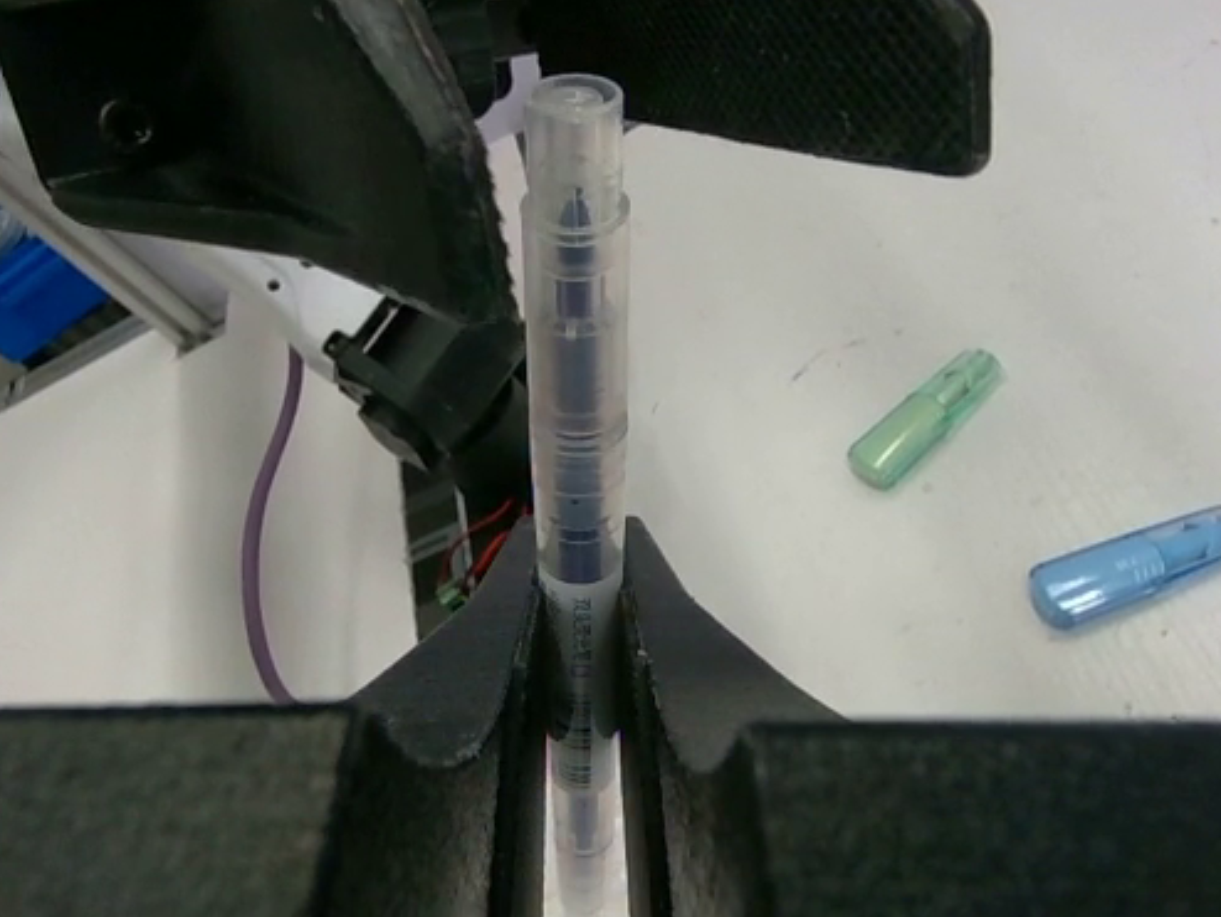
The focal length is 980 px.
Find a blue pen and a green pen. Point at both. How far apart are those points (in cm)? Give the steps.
Blue pen: at (1088, 582), depth ≈ 38.2 cm
Green pen: at (935, 409), depth ≈ 45.5 cm
Offset in the image plane ≈ 7.7 cm
Depth offset = 45.5 - 38.2 = 7.3 cm
Distance = √(offset in the image plane² + depth offset²) = √(7.7² + 7.3²) = 10.6 cm
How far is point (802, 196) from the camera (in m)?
0.582
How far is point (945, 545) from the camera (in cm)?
42.9
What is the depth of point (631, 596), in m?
0.108
